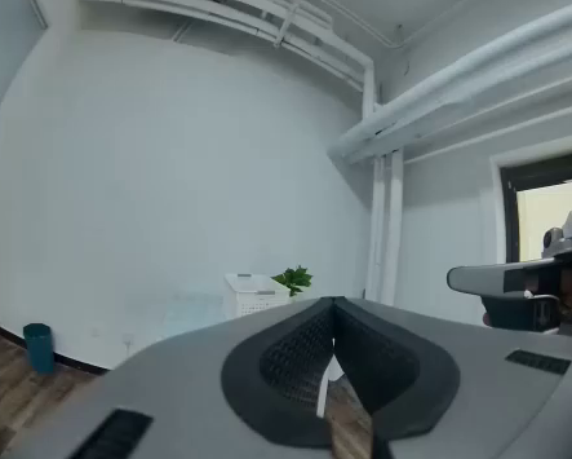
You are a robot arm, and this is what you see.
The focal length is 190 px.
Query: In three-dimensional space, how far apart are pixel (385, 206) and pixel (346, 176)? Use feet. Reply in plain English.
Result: The actual distance between pixel (385, 206) and pixel (346, 176) is close to 1.6 feet.
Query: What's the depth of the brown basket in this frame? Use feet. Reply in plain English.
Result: I don't see any brown basket in this image.
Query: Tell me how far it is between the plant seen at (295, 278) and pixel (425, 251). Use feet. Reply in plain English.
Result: The straight-line distance between the plant seen at (295, 278) and pixel (425, 251) is 3.0 feet.
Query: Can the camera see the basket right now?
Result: Yes.
